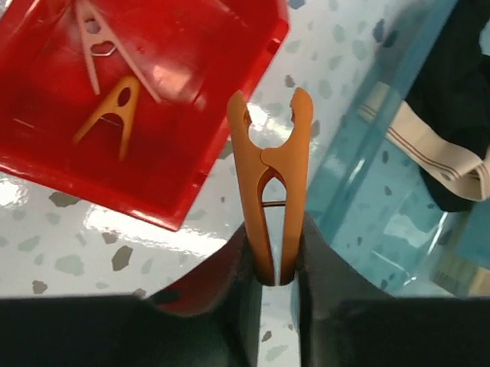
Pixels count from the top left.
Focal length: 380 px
Query: Suppose someone insists the orange clothespin at (259, 165) is not closer to the camera than the beige waistband at (463, 169). Are they right or wrong?
1. wrong
2. right
Result: 1
Query: With only the camera's flash as light, would the beige waistband at (463, 169) receive more flash light than the orange clothespin at (259, 165)?
1. yes
2. no
Result: 2
Query: A curtain drawn sideways across the camera's view hides the beige waistband at (463, 169) sooner than the orange clothespin at (259, 165). Was it drawn from the left or right?
1. left
2. right
Result: 2
Query: Is the beige waistband at (463, 169) inside a full-height crop that spans from the image's left edge to the gripper?
1. no
2. yes
Result: 1
